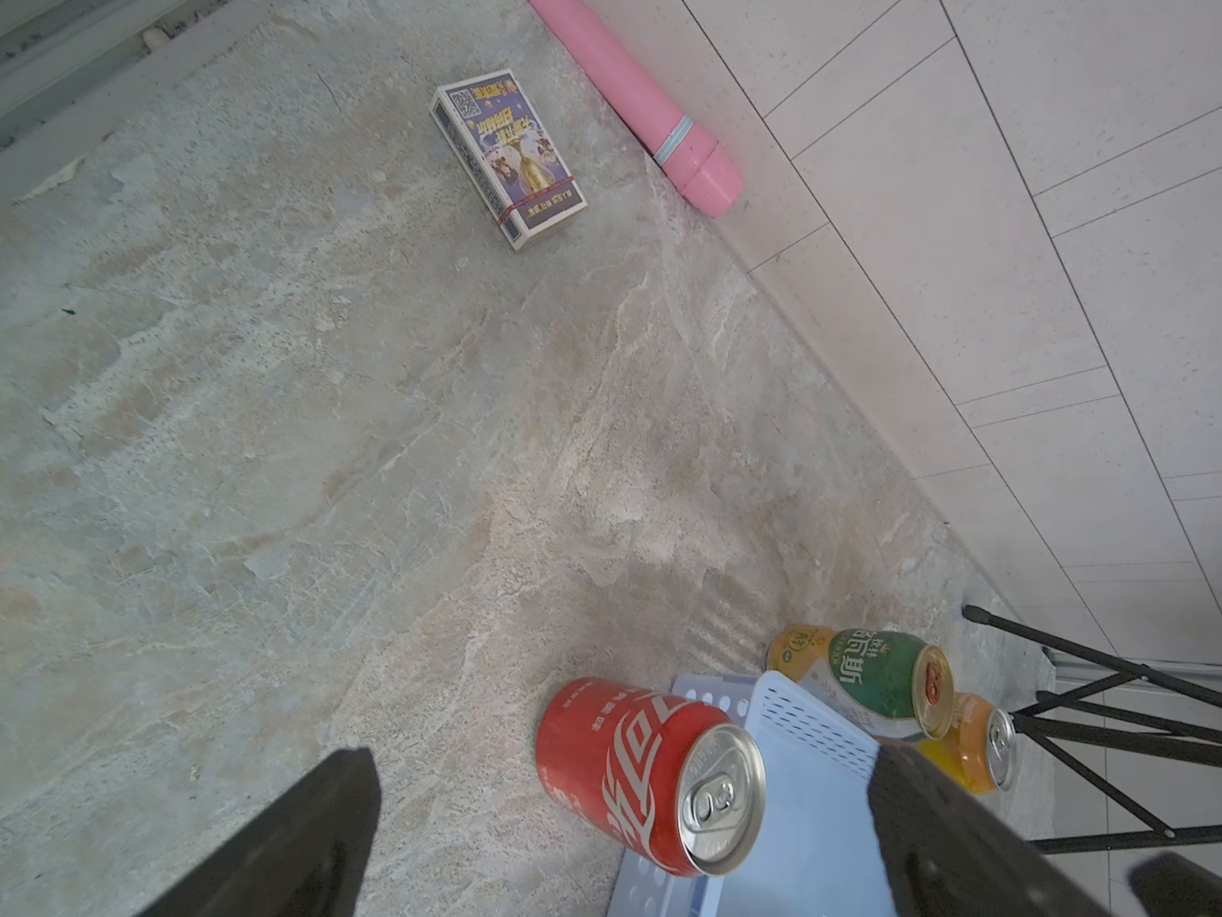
longest extent of the red can near (x=652, y=765) (cm): 11
depth reading for the red can near (x=652, y=765) (cm): 22
the yellow-orange can near (x=976, y=749) depth (from camera) (cm): 37
the green can near (x=881, y=675)–the red can near (x=652, y=765) distance (cm): 19
